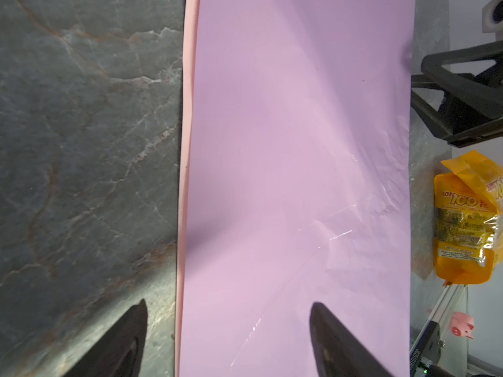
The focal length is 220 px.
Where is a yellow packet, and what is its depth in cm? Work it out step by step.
Location: (474, 192)
Opposite edges: (475, 151), (475, 283)
Apparent span = 283 − 151 = 132 px
Actual span ≈ 20.2 cm
Distance from the camera = focal length × actual span / apparent span = 220 × 20.2 / 132 = 33.7 cm
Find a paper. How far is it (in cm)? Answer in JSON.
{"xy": [298, 214], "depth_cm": 16.6}
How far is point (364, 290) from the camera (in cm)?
22.2
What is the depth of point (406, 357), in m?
0.309
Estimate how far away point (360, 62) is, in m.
0.197
